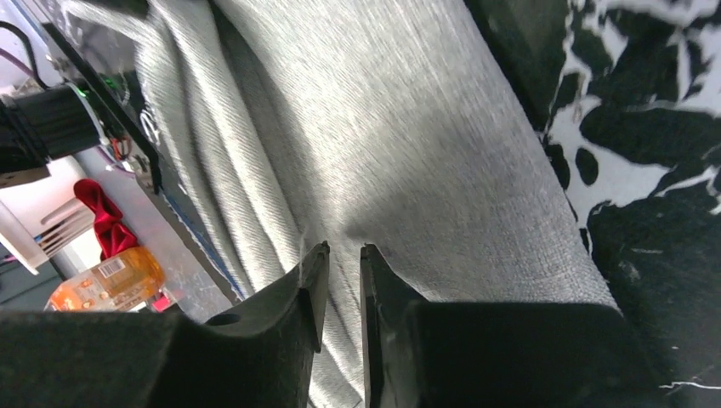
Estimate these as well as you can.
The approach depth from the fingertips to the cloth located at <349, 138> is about 1.8 centimetres.
